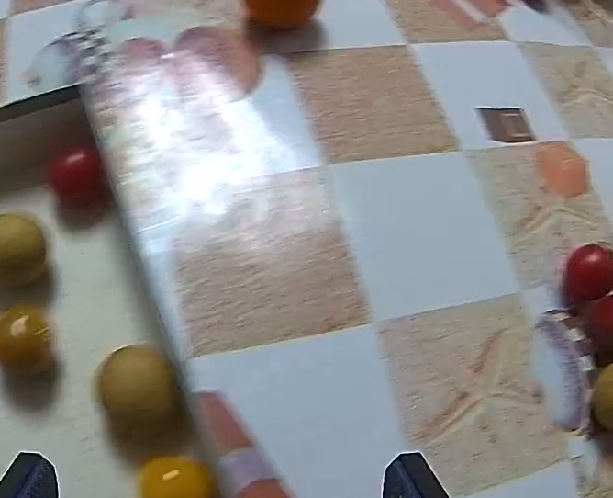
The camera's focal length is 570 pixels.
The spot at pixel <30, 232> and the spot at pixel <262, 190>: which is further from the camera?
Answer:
My answer is the spot at pixel <262, 190>.
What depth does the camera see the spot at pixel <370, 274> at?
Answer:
Close to 20.6 centimeters.
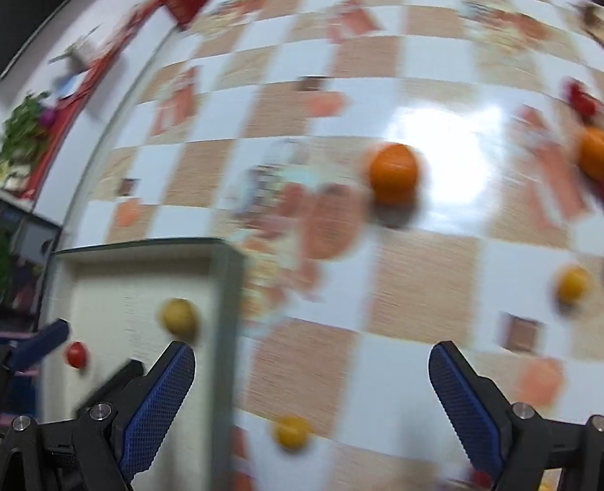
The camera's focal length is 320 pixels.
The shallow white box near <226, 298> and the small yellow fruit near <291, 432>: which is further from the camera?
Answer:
My answer is the shallow white box.
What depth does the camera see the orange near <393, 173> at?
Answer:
Close to 16.6 centimeters.
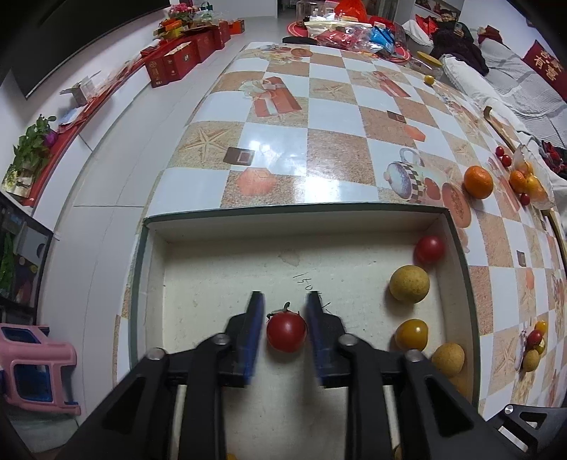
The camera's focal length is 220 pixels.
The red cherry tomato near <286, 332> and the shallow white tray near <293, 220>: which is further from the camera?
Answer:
My answer is the shallow white tray.
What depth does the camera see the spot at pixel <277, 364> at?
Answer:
Close to 11.5 centimeters.
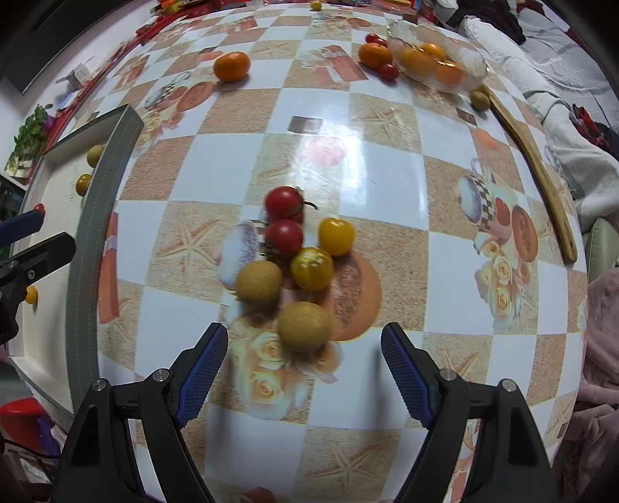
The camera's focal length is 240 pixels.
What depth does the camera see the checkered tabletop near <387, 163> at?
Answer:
Close to 15.7 centimeters.
